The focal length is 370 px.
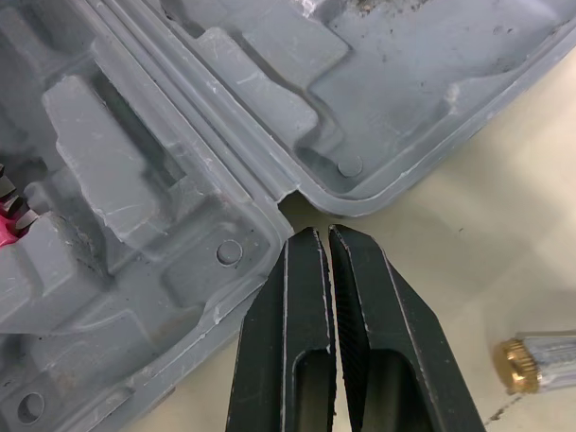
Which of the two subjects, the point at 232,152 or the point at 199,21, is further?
the point at 199,21

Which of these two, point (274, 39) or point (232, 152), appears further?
point (274, 39)

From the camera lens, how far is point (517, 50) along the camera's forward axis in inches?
4.66

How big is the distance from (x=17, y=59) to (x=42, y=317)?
4.12 inches

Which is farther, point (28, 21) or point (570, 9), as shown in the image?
point (28, 21)

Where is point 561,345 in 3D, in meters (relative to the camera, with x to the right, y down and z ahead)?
(0.075, 0.036, 0.099)

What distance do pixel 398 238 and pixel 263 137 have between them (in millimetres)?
50

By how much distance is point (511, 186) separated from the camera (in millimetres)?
111

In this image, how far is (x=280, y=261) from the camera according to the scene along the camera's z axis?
8.3cm

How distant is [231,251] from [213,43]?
0.227 feet

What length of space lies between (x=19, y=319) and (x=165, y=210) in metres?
0.052

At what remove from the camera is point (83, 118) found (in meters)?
0.120

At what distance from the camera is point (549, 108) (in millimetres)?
115

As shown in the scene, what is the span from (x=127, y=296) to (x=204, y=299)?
0.026 meters

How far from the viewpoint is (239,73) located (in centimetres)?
11.7

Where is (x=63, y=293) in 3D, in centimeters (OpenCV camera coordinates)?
(-6.6, 2.3, 10.6)

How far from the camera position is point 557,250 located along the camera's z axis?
4.16 inches

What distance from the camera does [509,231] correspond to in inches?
4.27

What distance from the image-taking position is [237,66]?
0.387 ft

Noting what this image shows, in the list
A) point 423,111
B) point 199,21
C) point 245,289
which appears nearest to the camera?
point 245,289

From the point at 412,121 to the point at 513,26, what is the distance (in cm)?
4.9

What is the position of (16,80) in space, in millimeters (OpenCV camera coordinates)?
(-107, -53, 142)

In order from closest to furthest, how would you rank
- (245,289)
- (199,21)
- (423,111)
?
1. (245,289)
2. (423,111)
3. (199,21)
